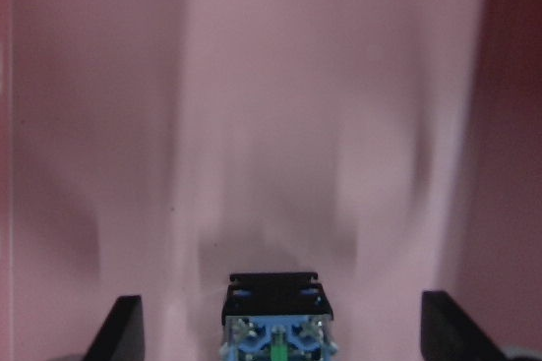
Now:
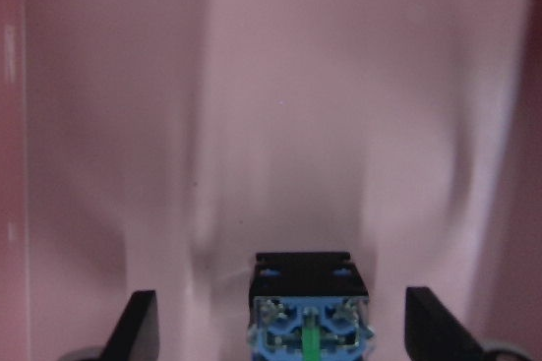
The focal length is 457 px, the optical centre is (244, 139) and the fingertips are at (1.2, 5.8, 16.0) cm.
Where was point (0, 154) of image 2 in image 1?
out of view
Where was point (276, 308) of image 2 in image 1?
[247, 327]
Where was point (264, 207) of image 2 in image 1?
[237, 229]
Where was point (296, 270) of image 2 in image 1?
[266, 289]
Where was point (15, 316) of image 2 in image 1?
out of view
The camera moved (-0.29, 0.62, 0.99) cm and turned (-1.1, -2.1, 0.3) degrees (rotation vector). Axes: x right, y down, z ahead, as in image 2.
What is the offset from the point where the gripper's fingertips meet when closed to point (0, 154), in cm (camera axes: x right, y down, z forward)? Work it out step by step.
In image 1: out of view, so can't triangulate
Depth by eye: about 14.3 cm
Right of the camera = (x - centre x) * depth / focal length = (0 - 244) * 14.3 / 457 = -7.6 cm
Down from the camera = (y - centre y) * depth / focal length = (154 - 139) * 14.3 / 457 = 0.5 cm
From the fingertips = (right, down, depth) - fingertips = (-7.6, 0.5, 14.3) - (1.2, 5.8, 16.0) = (-8.8, -5.3, -1.7) cm
Between the fingers? no
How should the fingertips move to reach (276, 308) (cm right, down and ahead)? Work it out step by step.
In image 1: (247, 327)
Lens distortion: small
Without the rotation = (247, 327) rotated by (1.1, 2.1, -0.3) degrees = (265, 317)
Disparity in x = 265 - 276 = -11 px
Pixels from centre = 265 - 244 = 21 px
Depth = (focal length * move right - pixels from centre * move ahead) / disparity = (457 * (-0.29) - 21 * 0.99) / (-11) = (-132.53 - 20.79) / (-11) = -153.32 / (-11) = 13.9 cm
Right of the camera = (x - centre x) * depth / focal length = (276 - 244) * 13.9 / 457 = 1.0 cm
Down from the camera = (y - centre y) * depth / focal length = (308 - 139) * 13.9 / 457 = 5.1 cm
From the fingertips = (right, down, depth) - fingertips = (1.0, 5.1, 13.9) - (1.2, 5.8, 16.0) = (-0.2, -0.7, -2.1) cm
Between the fingers? yes
